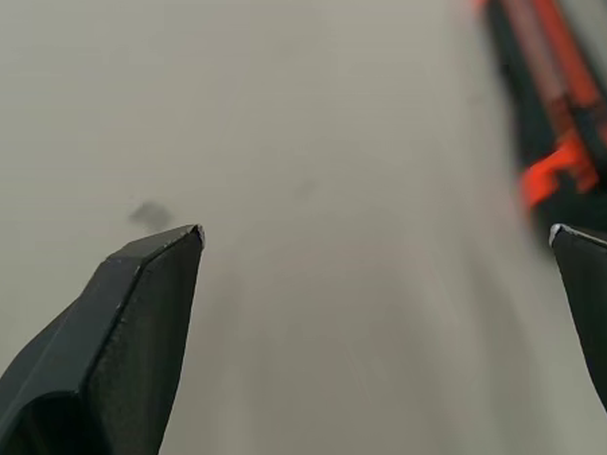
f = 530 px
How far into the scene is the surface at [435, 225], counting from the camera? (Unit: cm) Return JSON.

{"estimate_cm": 16.5}

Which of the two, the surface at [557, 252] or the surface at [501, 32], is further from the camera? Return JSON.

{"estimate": "surface at [501, 32]"}

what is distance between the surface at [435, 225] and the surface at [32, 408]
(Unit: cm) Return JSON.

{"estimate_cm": 12.8}

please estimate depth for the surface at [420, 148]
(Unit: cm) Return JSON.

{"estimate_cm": 18.0}

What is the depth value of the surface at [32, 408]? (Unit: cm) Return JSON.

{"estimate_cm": 6.0}

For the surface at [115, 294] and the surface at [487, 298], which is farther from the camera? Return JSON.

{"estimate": "surface at [487, 298]"}

